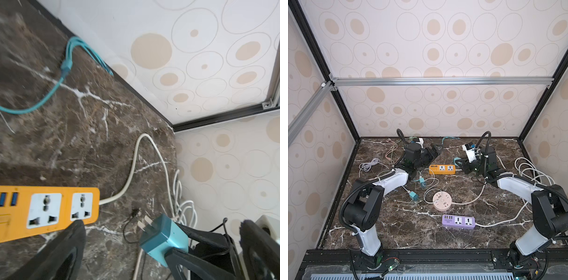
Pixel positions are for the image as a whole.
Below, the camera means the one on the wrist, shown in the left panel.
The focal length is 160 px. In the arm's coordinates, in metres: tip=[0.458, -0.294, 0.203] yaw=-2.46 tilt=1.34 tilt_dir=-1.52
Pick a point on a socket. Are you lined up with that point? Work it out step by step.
Socket: pixel (82, 206)
Going straight down, the gripper lands at: (1, 227)
Error right in the picture ≈ 0.083 m
Error up in the picture ≈ 0.023 m
Picture right, in the arm's axes = (cos(yaw), sin(yaw)) = (cos(-2.46), sin(-2.46)) = (-0.777, -0.630)
Picture up, in the arm's axes = (-sin(yaw), cos(yaw)) = (0.630, -0.777)
Move = error right · picture right + error up · picture up = 0.083 · (-0.777, -0.630) + 0.023 · (0.630, -0.777) = (-0.050, -0.070) m
Target = tip + move = (0.458, -0.294) + (-0.050, -0.070) = (0.408, -0.364) m
Length of the move = √((-0.050)² + (-0.070)²) = 0.086 m
Lined up (within 0.02 m)? 0.086 ≥ 0.02, so no
